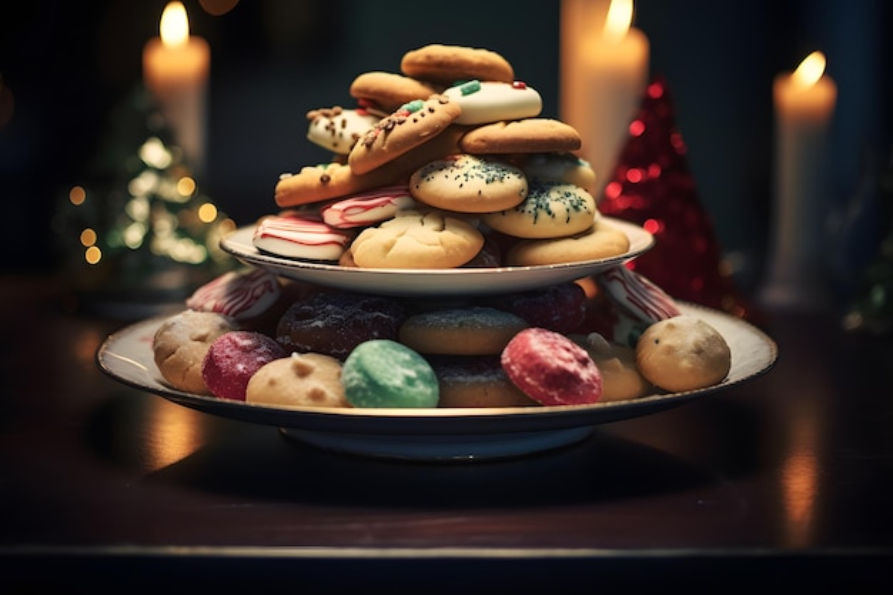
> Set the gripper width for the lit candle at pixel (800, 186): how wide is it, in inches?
1.3 inches.
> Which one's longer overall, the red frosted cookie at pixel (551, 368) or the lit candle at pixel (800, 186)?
The lit candle.
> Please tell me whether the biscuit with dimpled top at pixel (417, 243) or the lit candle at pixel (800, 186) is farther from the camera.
The lit candle.
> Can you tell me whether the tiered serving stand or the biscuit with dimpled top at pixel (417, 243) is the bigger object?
The tiered serving stand.
